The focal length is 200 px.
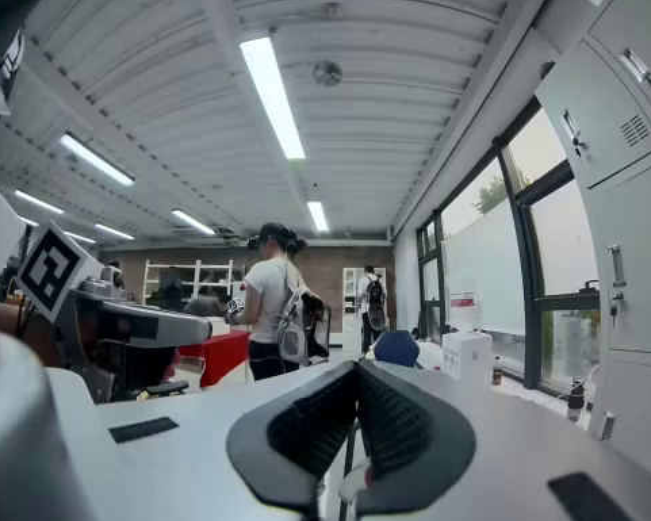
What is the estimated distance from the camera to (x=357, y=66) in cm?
129.8

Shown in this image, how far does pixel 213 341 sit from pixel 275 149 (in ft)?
6.625

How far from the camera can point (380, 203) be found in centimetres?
364.0

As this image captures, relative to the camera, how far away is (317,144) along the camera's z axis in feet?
7.491

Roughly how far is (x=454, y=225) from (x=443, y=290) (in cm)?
101.2

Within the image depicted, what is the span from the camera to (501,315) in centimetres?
152.5

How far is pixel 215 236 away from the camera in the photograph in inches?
201.27

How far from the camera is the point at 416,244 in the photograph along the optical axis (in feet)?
12.935

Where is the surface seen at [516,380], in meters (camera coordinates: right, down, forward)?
(1.572, 1.057, 1.135)

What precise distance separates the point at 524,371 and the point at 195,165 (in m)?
4.470

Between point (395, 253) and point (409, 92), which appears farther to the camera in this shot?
point (395, 253)

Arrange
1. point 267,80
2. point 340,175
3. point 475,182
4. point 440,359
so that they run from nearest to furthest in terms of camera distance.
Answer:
point 267,80 < point 475,182 < point 440,359 < point 340,175

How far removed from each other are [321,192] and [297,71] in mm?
2115

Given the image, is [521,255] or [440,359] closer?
[521,255]

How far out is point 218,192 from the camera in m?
3.472

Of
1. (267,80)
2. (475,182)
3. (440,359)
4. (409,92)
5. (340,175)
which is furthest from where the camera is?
(340,175)

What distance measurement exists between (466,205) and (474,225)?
0.371 metres

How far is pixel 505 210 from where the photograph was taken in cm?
145.2

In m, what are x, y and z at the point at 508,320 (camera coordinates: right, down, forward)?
(1.686, 0.579, 1.425)

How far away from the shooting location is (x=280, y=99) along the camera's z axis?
1328 mm

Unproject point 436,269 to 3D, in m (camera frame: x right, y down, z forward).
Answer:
(1.853, 0.166, 3.112)

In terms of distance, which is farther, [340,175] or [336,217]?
[336,217]

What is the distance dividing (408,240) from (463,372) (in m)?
3.204
